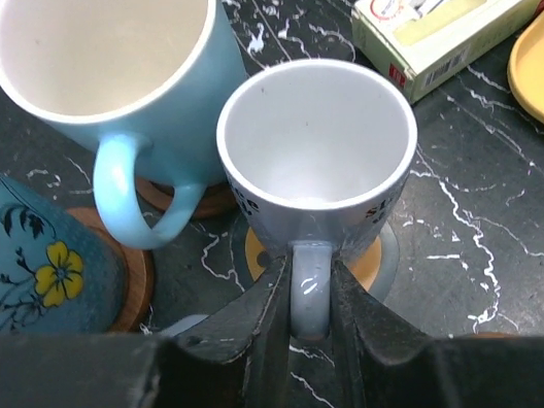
I need the white cup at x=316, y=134 at the dark brown coaster at x=138, y=260. Do I move it left or right in the picture?
Answer: Left.
Horizontally, relative to the white cup, is the glossy light blue mug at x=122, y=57 left or right in the picture?
Answer: Left.
Would a 1 in advance along the gripper axis leave the fingertips short of the level of the dark brown coaster at x=138, y=260?
Answer: Yes.
On screen, must the white cup move down or up to reach the glossy light blue mug?
Answer: Up.
Can you tell me whether moving the gripper 1 in forward would bring its fingertips beyond the white cup?
Answer: No.
Please state whether the dark brown coaster at x=138, y=260 is down or up from the white cup in the image frame.
Answer: Down.
